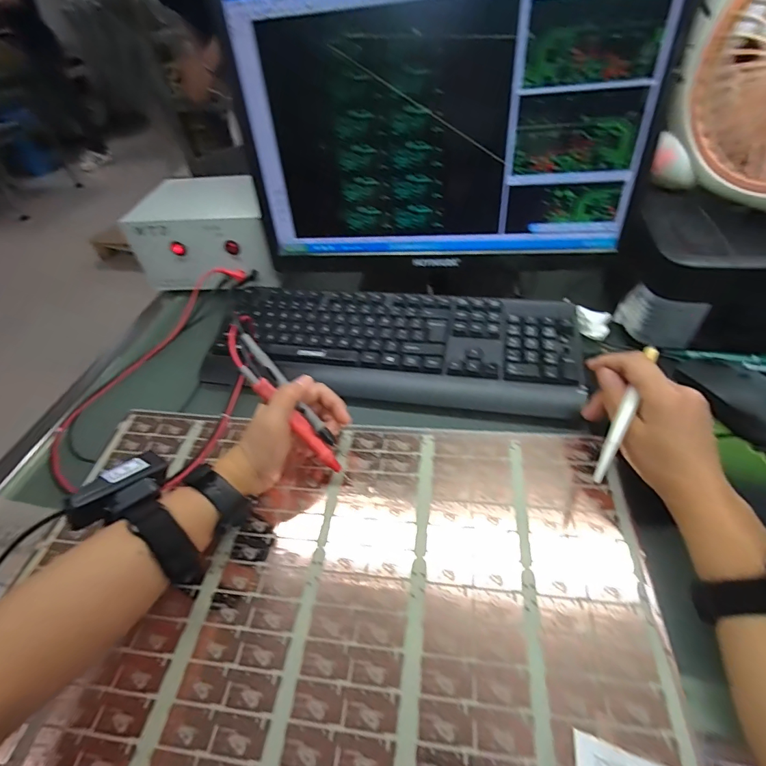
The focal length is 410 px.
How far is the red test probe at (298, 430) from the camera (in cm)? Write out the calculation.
Edge pixels: (256, 381), (340, 470)
Physical size ≈ 11.2 cm
Size in the image = sqrt((340 - 256)^2 + (470 - 381)^2) = 122 px
Distance from the camera = focal length * physical size / size in the image = 410 * 11.2 / 122 = 37.6 cm
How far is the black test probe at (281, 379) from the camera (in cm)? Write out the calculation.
Edge pixels: (234, 322), (333, 445)
Physical size ≈ 14.5 cm
Size in the image = sqrt((333 - 234)^2 + (445 - 322)^2) = 158 px
Distance from the camera = focal length * physical size / size in the image = 410 * 14.5 / 158 = 37.6 cm
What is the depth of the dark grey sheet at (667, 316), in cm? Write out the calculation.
Edge pixels: (617, 305), (698, 331)
Physical size ≈ 9.5 cm
Size in the image = sqrt((698 - 617)^2 + (331 - 305)^2) = 85 px
Distance from the camera = focal length * physical size / size in the image = 410 * 9.5 / 85 = 45.8 cm
